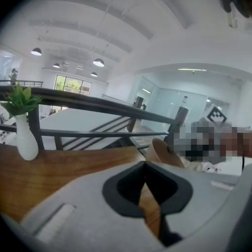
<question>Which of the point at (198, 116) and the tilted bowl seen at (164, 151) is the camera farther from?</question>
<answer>The point at (198, 116)</answer>
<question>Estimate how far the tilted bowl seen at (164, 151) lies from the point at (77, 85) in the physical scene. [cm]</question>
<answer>720.0 centimeters</answer>
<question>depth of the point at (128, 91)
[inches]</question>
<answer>123.8 inches</answer>
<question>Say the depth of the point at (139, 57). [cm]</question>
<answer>221.9 centimeters</answer>
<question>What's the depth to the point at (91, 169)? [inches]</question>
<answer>12.7 inches</answer>
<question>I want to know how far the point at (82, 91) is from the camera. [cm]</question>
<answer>558.2 centimeters</answer>
